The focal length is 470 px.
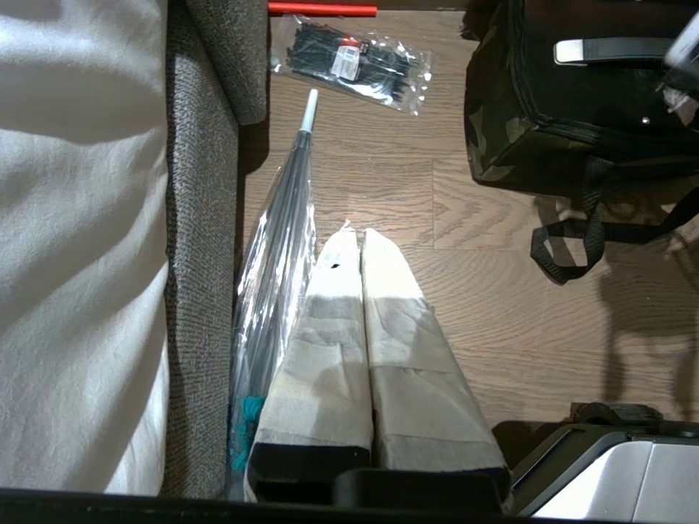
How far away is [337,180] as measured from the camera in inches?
27.57

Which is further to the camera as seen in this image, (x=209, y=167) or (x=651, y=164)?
(x=651, y=164)

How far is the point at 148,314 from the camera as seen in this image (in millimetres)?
283

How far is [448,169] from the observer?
70.6 cm

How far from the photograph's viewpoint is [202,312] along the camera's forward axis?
0.40 meters

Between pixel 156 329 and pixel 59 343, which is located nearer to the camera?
pixel 59 343

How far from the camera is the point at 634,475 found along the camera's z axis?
411 mm

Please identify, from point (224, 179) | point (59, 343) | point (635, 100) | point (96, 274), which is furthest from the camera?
point (635, 100)

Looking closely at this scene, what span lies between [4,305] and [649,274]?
76.7cm

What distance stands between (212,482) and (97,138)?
35.7 cm

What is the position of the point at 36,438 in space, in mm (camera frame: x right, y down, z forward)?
(-124, 70, 176)

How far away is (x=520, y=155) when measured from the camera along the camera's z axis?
2.026 feet

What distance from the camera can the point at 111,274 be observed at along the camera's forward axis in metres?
0.24

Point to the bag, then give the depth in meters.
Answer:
[502,130], 0.605 meters

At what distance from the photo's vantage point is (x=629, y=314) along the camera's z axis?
69.1cm

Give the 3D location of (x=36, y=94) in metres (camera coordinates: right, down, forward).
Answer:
(-0.126, -0.068, 0.179)

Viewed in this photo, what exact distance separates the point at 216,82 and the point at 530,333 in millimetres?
526

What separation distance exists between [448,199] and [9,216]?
606mm
